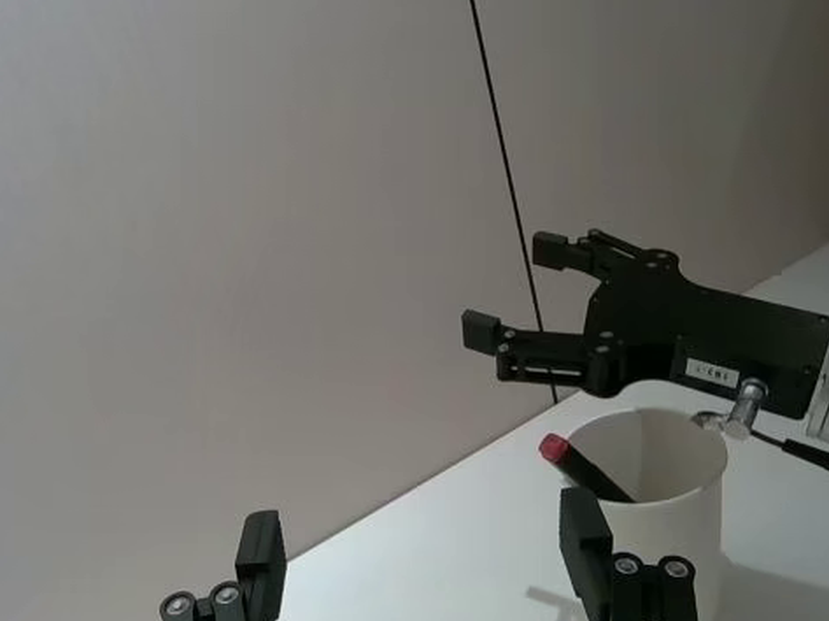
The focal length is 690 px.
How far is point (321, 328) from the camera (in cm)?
52.3
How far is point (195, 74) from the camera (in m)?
0.446
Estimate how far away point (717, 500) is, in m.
0.346
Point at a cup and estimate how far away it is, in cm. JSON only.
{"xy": [659, 456], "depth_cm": 39.8}
